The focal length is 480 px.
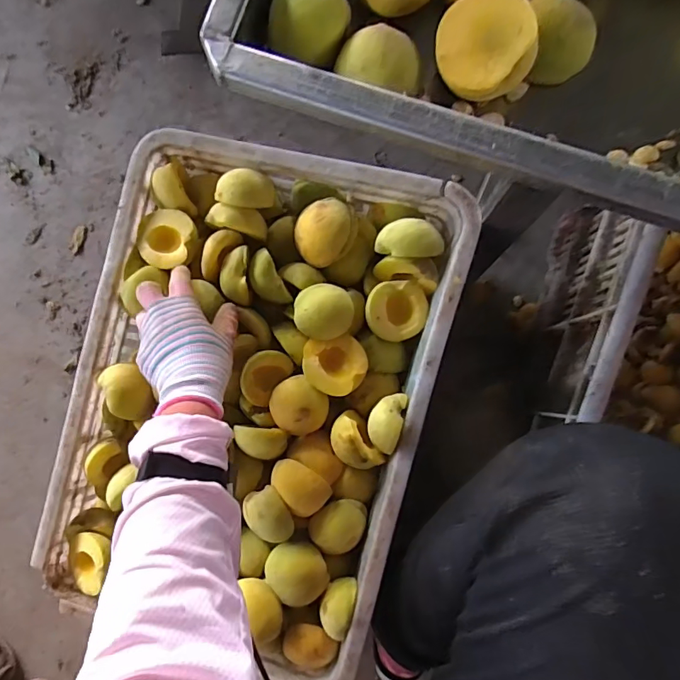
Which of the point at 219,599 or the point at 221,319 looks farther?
the point at 221,319

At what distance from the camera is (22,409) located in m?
0.752

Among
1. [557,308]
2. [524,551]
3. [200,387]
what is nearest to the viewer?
[524,551]

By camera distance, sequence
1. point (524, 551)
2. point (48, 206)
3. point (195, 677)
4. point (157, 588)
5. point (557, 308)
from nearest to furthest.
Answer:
point (195, 677), point (157, 588), point (524, 551), point (557, 308), point (48, 206)

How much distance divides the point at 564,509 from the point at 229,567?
227mm

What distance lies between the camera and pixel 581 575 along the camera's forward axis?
28.8cm

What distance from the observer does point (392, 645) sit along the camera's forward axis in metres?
0.504

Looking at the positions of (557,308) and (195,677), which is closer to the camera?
(195,677)

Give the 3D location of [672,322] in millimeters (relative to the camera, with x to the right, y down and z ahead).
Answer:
(355, -12, 586)

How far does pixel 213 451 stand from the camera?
1.233 ft

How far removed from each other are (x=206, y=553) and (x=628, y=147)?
39.4 centimetres

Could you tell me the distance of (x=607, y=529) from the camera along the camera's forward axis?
0.287 m

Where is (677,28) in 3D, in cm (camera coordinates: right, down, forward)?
(22.6, -21.0, 39.3)

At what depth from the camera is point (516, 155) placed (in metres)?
0.312

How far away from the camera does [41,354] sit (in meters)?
0.763

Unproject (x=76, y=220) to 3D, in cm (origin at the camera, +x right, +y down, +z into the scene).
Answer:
(-45.3, -20.1, 78.5)

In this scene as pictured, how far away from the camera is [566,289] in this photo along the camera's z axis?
663 millimetres

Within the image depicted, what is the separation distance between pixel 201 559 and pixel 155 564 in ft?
0.105

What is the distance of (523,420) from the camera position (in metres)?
0.615

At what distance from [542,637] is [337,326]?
30.4 cm

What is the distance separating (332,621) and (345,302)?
315mm

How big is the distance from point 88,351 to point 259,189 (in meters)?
0.247

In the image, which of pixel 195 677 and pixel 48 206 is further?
pixel 48 206
